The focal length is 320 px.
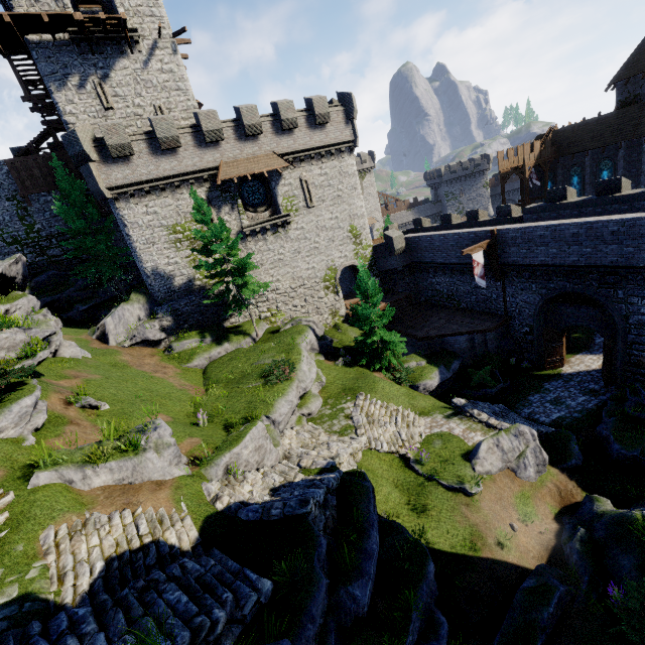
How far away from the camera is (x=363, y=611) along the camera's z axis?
8359 mm

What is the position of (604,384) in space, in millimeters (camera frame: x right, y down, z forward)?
(18752, 4126, 21469)

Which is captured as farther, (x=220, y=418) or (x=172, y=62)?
(x=172, y=62)

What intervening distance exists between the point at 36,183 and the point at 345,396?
33.4 meters

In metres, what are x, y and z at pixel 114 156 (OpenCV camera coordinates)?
(-13.12, -10.45, 20.33)

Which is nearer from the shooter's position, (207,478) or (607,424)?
(207,478)

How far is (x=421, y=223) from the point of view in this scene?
35000mm

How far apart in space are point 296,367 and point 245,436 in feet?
22.7

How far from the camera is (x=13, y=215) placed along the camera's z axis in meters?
28.8

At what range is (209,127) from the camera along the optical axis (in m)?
22.3

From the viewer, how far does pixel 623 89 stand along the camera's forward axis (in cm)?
3500

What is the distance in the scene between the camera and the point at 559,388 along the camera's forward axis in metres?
22.1

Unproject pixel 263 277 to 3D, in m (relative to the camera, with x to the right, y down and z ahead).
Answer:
(-4.90, -3.73, 26.83)

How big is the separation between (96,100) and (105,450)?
27.3 metres

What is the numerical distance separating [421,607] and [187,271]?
75.5 feet

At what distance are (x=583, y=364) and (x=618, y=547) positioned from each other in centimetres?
1711

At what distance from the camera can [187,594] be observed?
20.9 ft

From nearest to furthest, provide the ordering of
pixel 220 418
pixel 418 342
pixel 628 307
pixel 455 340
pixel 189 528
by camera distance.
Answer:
pixel 189 528
pixel 220 418
pixel 628 307
pixel 455 340
pixel 418 342

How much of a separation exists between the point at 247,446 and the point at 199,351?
1116 cm

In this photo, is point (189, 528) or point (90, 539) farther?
point (189, 528)

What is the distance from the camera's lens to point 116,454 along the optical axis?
9.65 meters

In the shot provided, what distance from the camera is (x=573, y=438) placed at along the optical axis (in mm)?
17094

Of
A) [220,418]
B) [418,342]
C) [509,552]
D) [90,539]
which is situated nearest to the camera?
[90,539]
